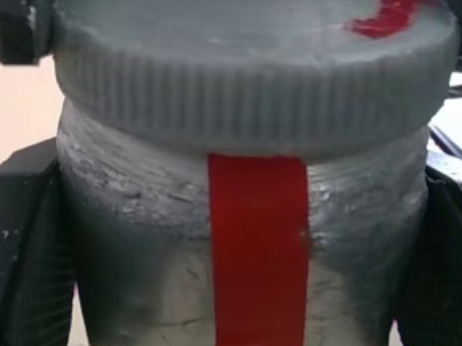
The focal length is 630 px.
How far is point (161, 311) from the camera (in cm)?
7.3
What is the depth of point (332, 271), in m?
0.07
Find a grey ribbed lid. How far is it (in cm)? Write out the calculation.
Location: (228, 48)
Edges: (55, 44), (456, 52)
Span in the image = sqrt((456 - 55)^2 + (52 - 44)^2) = 401 px
Actual span ≈ 4.3 cm
Distance from the camera = focal length * actual span / span in the image = 630 * 4.3 / 401 = 6.8 cm
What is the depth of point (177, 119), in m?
0.06
